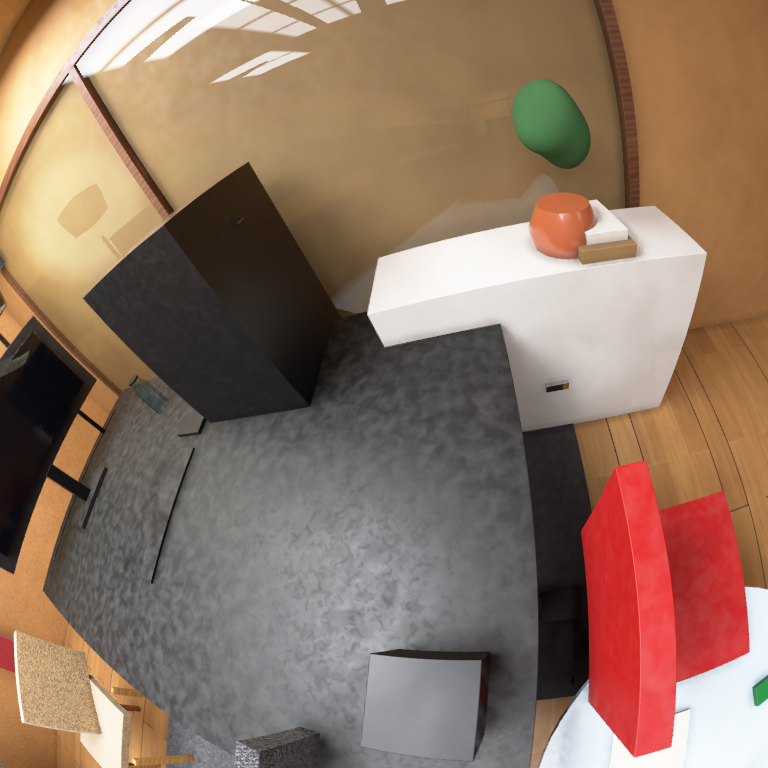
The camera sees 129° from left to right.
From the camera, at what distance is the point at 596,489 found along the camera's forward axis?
1270mm

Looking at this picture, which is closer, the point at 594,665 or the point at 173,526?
the point at 594,665

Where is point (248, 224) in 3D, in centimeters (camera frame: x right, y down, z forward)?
(-44.1, -51.9, 97.0)

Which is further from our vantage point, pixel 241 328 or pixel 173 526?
pixel 173 526

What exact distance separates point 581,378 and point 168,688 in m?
1.917

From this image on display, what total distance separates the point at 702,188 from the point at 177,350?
227.4 centimetres

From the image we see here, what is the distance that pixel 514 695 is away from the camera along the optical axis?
1.450 ft

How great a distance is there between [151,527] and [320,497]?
2.653 ft

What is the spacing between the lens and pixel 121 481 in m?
1.382

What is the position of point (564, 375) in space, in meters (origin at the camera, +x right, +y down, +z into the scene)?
(0.731, -0.034, 1.253)

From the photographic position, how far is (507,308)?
1.040 m

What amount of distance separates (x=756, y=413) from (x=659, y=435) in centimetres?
68.4

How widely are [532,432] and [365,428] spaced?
962 mm

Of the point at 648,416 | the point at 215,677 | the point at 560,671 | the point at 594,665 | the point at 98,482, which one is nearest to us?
the point at 594,665

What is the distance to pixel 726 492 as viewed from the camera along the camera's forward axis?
36.79 inches

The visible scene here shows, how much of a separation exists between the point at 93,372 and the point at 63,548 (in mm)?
1671

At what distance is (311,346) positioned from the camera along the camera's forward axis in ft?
4.113

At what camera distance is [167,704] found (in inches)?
22.83

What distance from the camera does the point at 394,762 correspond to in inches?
15.82

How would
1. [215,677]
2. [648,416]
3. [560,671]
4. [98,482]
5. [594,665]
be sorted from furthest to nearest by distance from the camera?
[98,482], [648,416], [560,671], [215,677], [594,665]

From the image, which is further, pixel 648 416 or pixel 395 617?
pixel 648 416

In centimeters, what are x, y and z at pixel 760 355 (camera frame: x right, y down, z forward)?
(227.2, -17.2, 114.6)

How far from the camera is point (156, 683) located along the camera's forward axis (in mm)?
637
